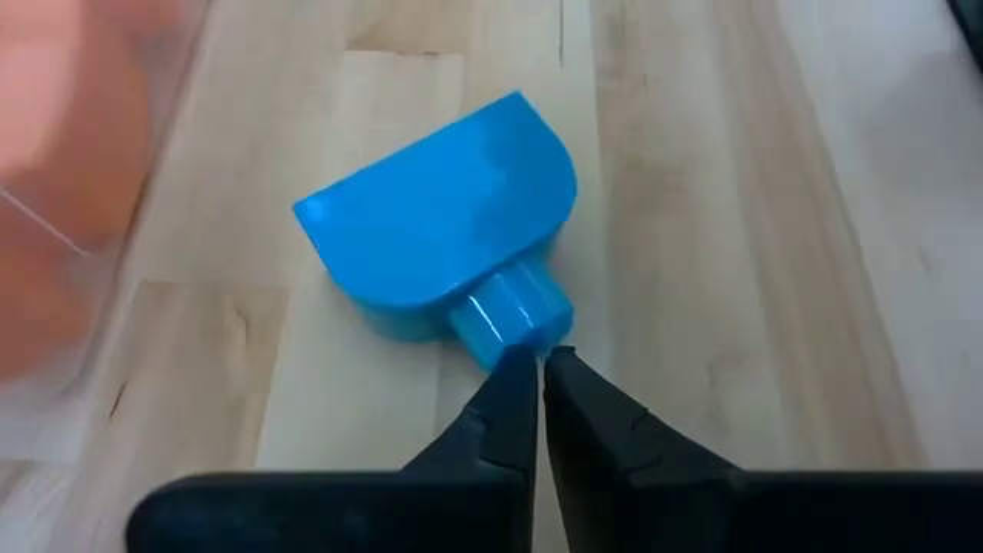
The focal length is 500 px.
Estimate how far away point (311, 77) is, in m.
0.170
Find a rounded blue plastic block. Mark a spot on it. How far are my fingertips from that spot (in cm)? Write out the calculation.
Where the fingertips would meet: at (542, 368), depth ≈ 11.0 cm
Rounded blue plastic block: at (432, 229), depth ≈ 10.8 cm
Ahead = object depth − fingertip depth = 10.8 − 11.0 = -0.2 cm
Right of the fingertips ≈ -2.4 cm
Down from the fingertips ≈ -3.0 cm
Straight-line distance = √(ahead² + right² + down²) = √((-0.2)² + (-2.4)² + (-3.0)²) = 3.8 cm
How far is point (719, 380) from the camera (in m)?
0.131
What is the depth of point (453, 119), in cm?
16.4
